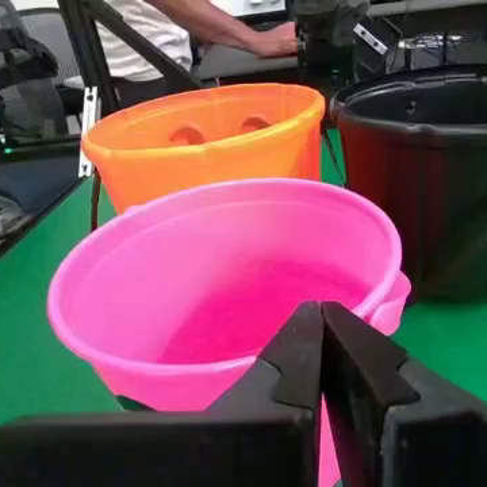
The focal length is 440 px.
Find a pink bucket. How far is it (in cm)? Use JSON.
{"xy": [181, 286], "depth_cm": 26.0}
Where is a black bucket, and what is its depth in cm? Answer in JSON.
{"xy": [472, 140], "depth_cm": 22.6}
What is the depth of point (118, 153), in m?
0.27
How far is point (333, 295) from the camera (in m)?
0.25
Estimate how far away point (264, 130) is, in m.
0.27
